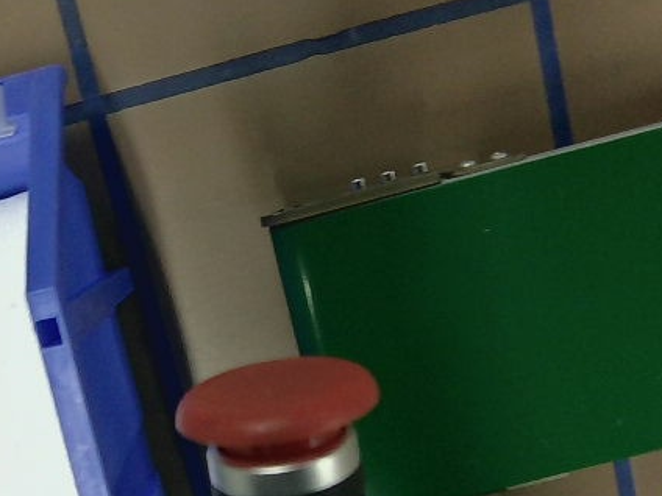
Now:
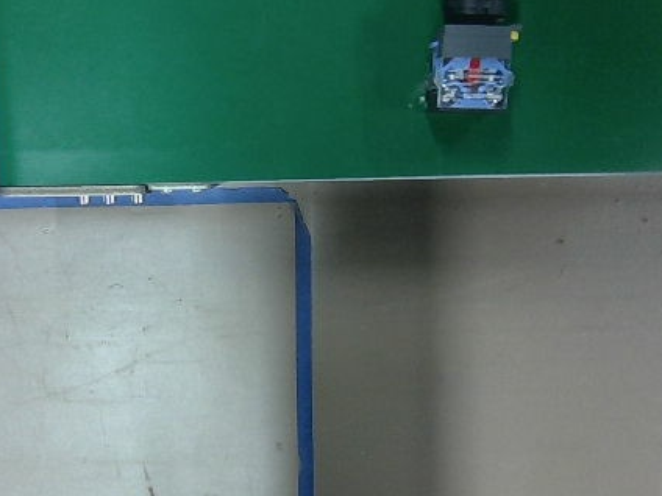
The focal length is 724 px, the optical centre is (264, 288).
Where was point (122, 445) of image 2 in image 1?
out of view
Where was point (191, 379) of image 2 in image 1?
out of view
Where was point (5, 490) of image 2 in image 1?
out of view
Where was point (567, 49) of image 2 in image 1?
out of view
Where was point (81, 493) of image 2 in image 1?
out of view
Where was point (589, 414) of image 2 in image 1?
out of view
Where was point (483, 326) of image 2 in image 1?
out of view
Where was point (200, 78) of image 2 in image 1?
[545, 366]
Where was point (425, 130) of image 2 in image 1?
out of view
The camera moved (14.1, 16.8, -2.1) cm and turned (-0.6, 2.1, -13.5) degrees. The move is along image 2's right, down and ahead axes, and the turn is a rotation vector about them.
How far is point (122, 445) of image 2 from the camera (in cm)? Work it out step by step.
In image 1: out of view, so can't triangulate
Estimated depth ~ 47.5 cm
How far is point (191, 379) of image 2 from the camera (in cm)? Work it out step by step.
In image 1: out of view, so can't triangulate
Estimated depth ~ 46.8 cm
